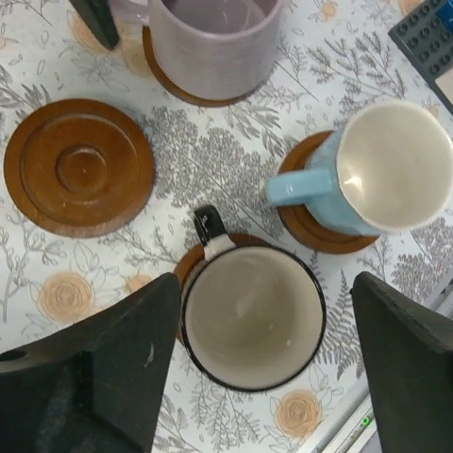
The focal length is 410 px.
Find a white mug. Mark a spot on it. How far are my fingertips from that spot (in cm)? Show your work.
Where the fingertips would meet: pixel (265, 281), depth ~ 14.9 cm
White mug: pixel (251, 316), depth ~ 32.5 cm
Ahead = object depth - fingertip depth = 32.5 - 14.9 = 17.6 cm
Right of the fingertips ~ -1.2 cm
Down from the fingertips ~ 5.0 cm
Total distance = sqrt(ahead**2 + right**2 + down**2) = sqrt(17.6**2 + (-1.2)**2 + 5.0**2) = 18.3 cm
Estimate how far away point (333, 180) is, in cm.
24.9
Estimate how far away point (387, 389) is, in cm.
10.6
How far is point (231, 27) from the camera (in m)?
0.357
